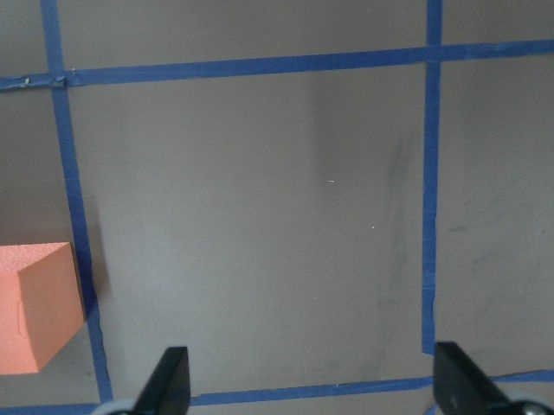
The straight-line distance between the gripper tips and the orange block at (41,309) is 179 mm.
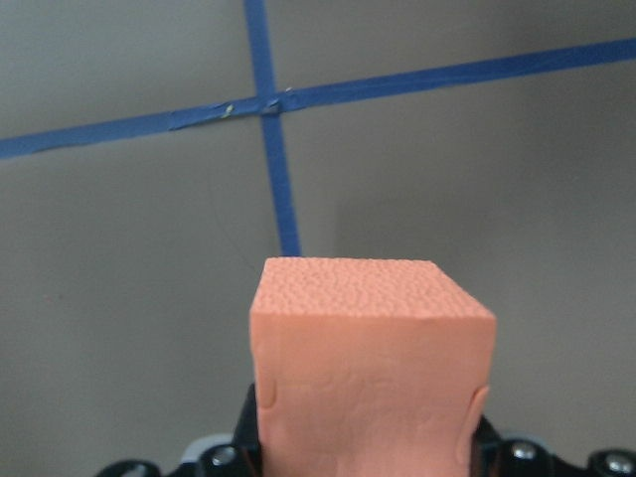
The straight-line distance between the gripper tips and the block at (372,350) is 54 mm.
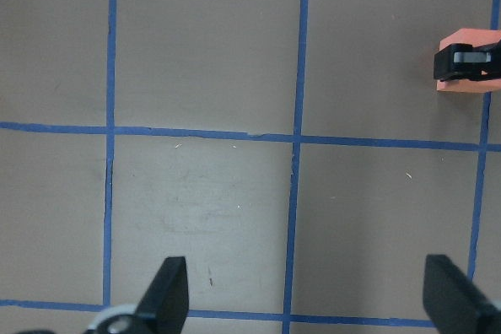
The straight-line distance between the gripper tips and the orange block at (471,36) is 394 mm.
